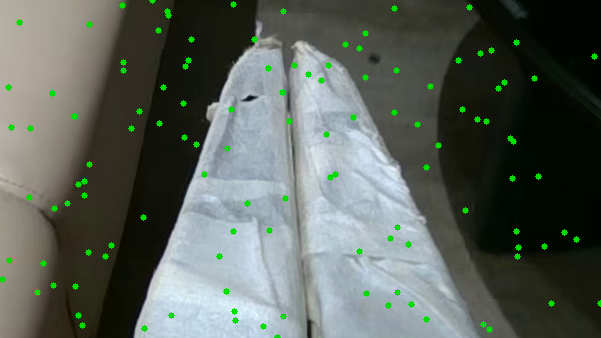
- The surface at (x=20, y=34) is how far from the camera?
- 463 mm
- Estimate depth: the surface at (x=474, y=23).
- 1249 mm
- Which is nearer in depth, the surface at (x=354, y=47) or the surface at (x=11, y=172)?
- the surface at (x=11, y=172)
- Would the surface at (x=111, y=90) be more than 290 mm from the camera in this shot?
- yes
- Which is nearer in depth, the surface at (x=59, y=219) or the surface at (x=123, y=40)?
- the surface at (x=59, y=219)
